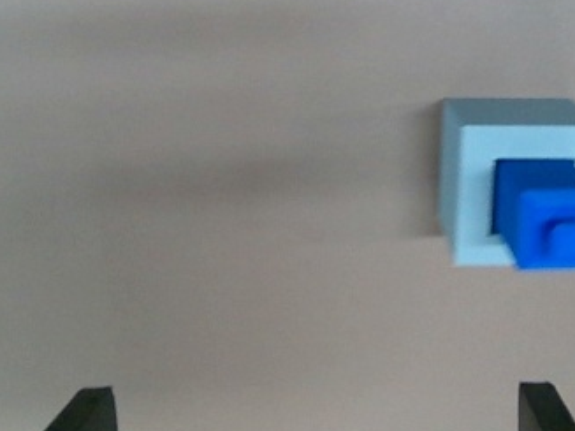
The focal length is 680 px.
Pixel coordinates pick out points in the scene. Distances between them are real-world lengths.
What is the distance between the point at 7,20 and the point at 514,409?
48.1 centimetres

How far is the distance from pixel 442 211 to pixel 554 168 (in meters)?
0.107

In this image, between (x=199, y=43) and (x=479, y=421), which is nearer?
(x=199, y=43)

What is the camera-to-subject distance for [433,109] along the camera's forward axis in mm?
468

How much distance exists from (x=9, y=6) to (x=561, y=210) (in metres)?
0.376

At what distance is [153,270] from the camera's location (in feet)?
1.734

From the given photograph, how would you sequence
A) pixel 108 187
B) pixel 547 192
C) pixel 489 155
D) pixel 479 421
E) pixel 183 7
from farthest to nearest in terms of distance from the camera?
pixel 479 421 > pixel 108 187 > pixel 183 7 > pixel 489 155 > pixel 547 192

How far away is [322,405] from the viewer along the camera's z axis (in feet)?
1.849

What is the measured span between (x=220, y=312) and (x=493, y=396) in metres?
0.229

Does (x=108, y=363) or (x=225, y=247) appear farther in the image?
(x=108, y=363)

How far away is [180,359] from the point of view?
55.6 centimetres

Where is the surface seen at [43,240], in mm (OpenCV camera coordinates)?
(-178, 17, 526)

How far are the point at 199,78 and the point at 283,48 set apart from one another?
6.2cm

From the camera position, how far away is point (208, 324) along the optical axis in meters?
0.543

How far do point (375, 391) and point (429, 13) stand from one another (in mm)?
301

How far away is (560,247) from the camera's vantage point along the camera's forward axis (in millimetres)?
351

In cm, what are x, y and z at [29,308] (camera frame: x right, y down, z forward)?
(-19.4, 6.9, 54.8)

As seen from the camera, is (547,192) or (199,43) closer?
(547,192)

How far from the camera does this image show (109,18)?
1.512 ft

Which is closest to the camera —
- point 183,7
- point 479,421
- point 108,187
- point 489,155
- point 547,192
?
point 547,192

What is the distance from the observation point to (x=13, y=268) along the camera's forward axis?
0.536m

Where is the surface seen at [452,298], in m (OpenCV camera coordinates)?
(0.128, 0.064, 0.520)

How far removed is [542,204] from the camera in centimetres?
34.9
